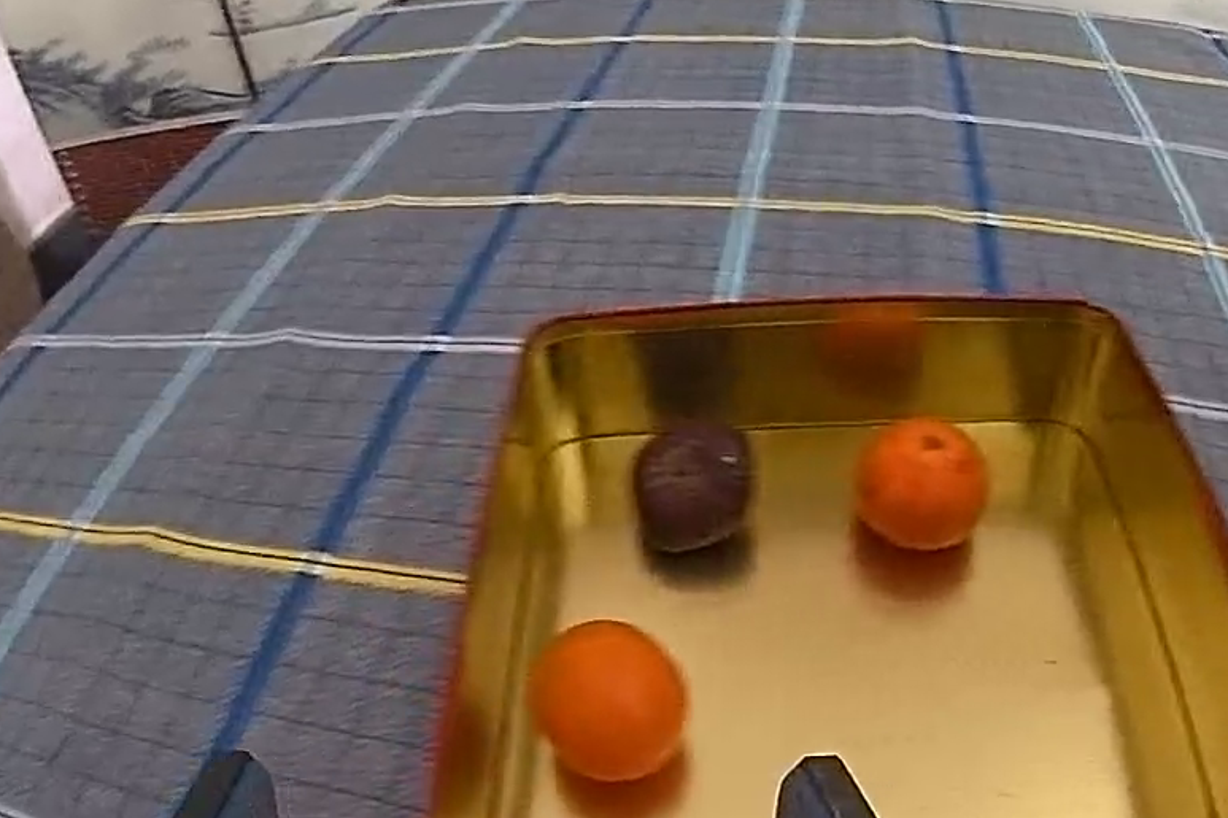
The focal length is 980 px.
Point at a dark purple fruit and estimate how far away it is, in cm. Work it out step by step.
Location: (688, 474)
Endpoints: (683, 423), (704, 546)
Span in pixels = √((704 − 683)² + (546 − 423)²) = 125 px
Actual span ≈ 3.5 cm
Depth = focal length × actual span / span in pixels = 980 × 3.5 / 125 = 27.4 cm
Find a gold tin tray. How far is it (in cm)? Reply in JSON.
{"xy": [1058, 710], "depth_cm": 21.7}
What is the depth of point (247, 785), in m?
0.105
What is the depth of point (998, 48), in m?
0.503
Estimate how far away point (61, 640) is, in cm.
29.4
